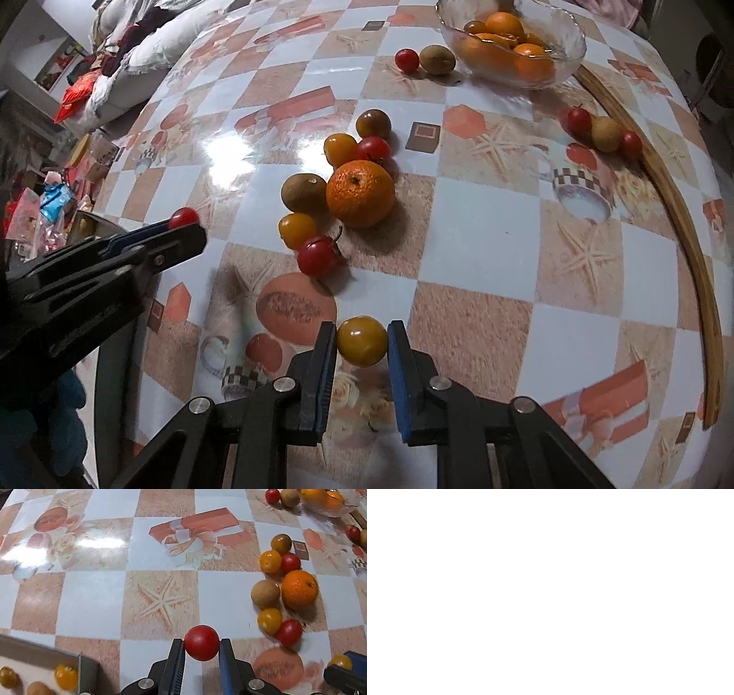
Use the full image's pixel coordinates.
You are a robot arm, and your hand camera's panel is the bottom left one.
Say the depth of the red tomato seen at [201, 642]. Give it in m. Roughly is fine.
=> 0.11 m.
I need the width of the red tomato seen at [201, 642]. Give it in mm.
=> 20 mm.
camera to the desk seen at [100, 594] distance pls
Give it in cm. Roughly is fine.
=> 17 cm.
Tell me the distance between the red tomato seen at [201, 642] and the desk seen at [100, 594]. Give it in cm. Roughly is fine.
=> 11 cm.
